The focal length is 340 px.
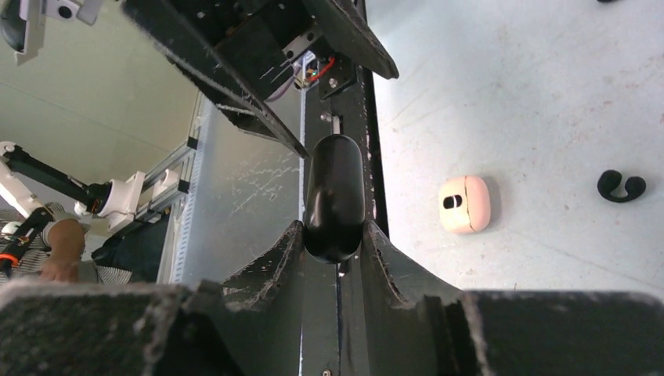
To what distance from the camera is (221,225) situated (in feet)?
2.059

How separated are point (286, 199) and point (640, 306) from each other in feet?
1.622

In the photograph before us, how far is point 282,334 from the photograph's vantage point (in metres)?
0.076

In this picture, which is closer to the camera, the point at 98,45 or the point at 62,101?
the point at 98,45

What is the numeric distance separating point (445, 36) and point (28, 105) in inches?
64.19

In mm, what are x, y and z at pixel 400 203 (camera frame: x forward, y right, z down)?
(378, 73, 17)

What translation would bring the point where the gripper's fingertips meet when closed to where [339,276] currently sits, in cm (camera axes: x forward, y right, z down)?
(24.8, 0.6, 8.6)

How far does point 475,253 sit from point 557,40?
0.218 metres

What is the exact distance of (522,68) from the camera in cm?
33.3

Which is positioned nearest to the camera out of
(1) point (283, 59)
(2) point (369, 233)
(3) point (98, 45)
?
(2) point (369, 233)

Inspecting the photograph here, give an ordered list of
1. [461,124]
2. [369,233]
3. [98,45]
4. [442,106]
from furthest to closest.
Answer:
[98,45]
[442,106]
[461,124]
[369,233]

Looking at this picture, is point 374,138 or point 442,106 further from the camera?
point 374,138

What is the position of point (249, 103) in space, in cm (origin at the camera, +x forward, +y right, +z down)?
(18.9, -4.8, -4.7)

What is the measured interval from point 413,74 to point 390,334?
41.5 cm

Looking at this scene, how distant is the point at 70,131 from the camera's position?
56.70 inches

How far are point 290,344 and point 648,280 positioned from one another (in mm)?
260

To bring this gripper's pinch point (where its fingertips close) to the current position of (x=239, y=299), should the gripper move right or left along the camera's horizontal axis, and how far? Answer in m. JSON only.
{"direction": "left", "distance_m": 0.019}

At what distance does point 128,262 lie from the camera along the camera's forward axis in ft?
3.036

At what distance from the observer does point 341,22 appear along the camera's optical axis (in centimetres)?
20.1

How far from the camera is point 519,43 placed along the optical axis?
344 millimetres

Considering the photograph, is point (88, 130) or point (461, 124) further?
point (88, 130)

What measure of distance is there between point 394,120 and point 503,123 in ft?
0.442

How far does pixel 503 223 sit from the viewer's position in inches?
11.69

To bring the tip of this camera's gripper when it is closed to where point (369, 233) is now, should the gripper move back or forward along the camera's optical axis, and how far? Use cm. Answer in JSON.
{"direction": "back", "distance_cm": 2.3}

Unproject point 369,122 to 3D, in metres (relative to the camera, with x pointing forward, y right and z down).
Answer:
(0.459, 0.048, -0.089)

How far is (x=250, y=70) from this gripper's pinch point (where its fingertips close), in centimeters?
14.1

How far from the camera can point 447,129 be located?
36.8cm
